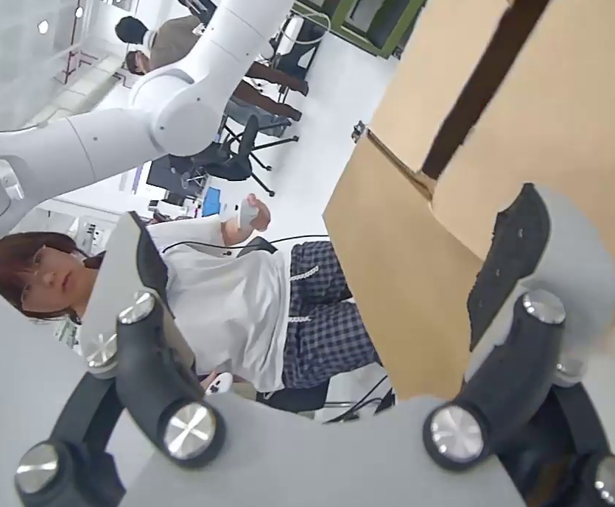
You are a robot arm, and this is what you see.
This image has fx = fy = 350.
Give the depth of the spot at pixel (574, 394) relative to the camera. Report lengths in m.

0.075 meters.

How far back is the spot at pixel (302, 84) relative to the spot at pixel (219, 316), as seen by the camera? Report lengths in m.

1.859 meters.

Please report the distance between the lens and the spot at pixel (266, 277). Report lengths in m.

1.009 meters.

